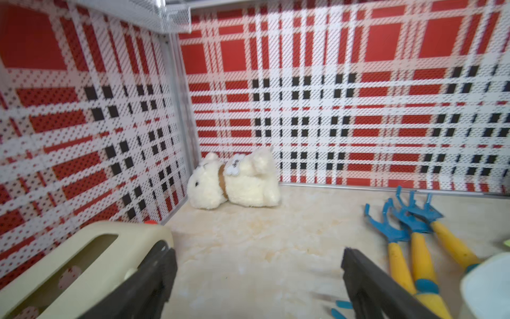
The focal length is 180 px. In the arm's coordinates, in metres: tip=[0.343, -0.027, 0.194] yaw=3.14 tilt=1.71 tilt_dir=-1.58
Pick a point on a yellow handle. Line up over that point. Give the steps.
Yellow handle: at (454, 245)
Going straight down, the gripper lands: below the image
Error right in the image ≈ 0.305 m
Error up in the image ≈ 0.151 m
Image right, in the arm's axes = (cos(yaw), sin(yaw)) = (cos(3.14), sin(3.14)) = (-1.000, 0.002)
Image up, in the arm's axes = (-sin(yaw), cos(yaw)) = (-0.002, -1.000)
Move = error right * image right + error up * image up = 0.305 * (-1.000, 0.002) + 0.151 * (-0.002, -1.000) = (-0.305, -0.150) m
Target = tip + move = (0.343, -0.027) + (-0.305, -0.150) = (0.038, -0.177) m
Length of the move = sqrt((-0.305)^2 + (-0.150)^2) = 0.340 m
Lined up before the move (within 0.02 m)? 0.340 >= 0.02, so no
